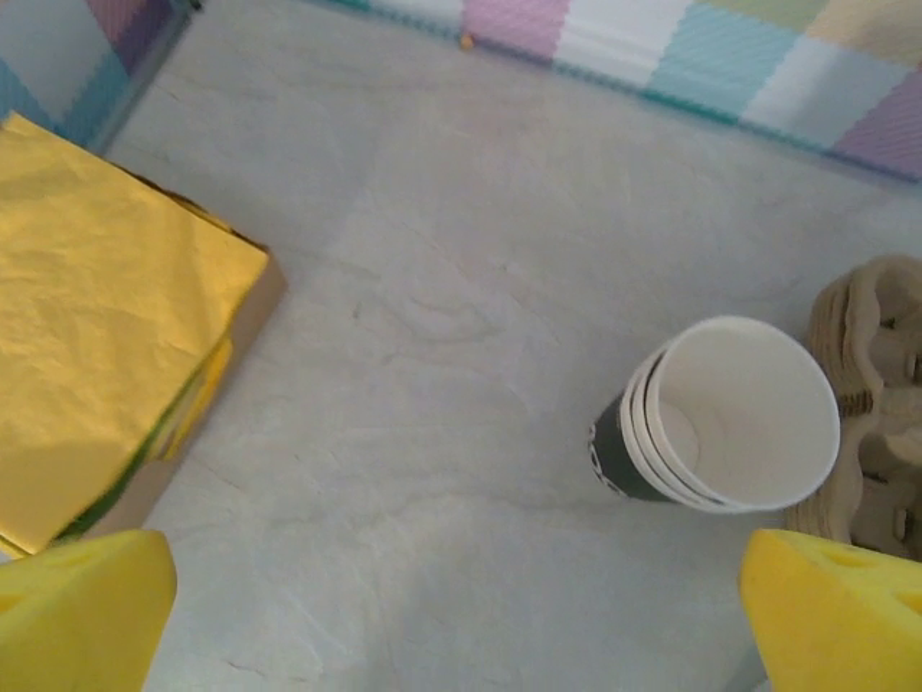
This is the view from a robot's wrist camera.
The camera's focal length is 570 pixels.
Still short of the yellow napkin @ (123, 287) after the jaws advance 4 inches straight ahead? Reply YES or NO. YES.
left or right of the gripper, the yellow napkin @ (123, 287)? Left, that's it.
